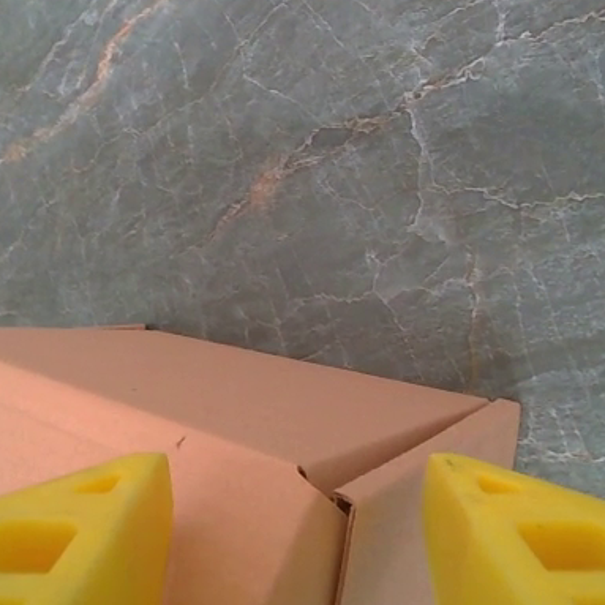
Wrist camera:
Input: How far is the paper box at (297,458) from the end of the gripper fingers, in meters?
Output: Approximately 0.004 meters.
